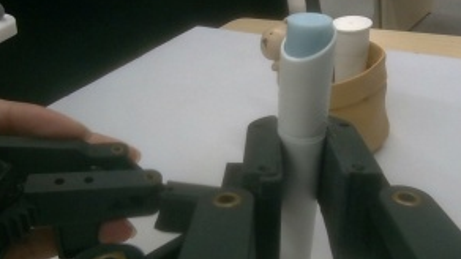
* **the pale blue cap at (311, 30) aperture needed:** 1 centimeter
